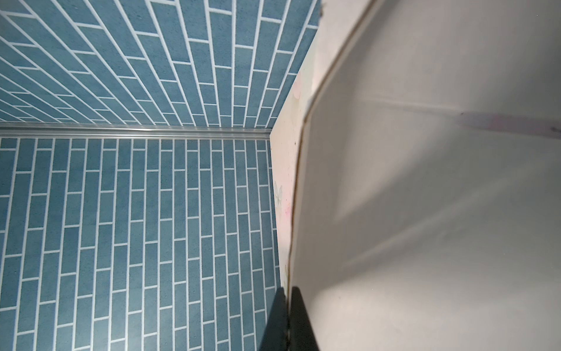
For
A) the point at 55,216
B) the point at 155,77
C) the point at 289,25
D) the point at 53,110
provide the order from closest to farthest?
the point at 289,25 → the point at 155,77 → the point at 53,110 → the point at 55,216

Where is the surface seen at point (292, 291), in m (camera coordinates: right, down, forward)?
(0.005, 0.049, 0.088)

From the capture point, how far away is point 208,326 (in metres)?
0.628

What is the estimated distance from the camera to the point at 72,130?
635 mm

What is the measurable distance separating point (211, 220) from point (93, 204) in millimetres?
347

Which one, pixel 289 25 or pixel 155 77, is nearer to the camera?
pixel 289 25

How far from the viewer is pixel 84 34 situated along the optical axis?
353 millimetres

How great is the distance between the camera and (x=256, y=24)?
0.357 m

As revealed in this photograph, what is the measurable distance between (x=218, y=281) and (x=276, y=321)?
687 millimetres

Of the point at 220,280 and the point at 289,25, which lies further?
the point at 220,280

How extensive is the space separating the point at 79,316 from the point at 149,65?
2.185ft

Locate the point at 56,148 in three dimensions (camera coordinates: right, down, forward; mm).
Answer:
(-678, -75, 627)

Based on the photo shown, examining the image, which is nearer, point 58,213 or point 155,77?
point 155,77

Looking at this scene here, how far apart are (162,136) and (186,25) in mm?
442

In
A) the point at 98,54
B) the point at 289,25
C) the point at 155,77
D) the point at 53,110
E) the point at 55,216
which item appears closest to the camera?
the point at 289,25

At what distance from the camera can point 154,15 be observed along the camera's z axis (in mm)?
330

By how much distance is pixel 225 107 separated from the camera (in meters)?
0.604

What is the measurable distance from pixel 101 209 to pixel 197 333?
0.468 meters

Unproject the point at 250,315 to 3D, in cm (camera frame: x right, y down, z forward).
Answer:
(-10.2, 44.6, 66.3)

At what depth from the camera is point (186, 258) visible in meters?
0.651

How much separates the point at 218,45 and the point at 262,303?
71.0 cm

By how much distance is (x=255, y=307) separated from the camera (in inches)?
26.42

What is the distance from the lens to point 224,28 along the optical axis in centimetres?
36.0
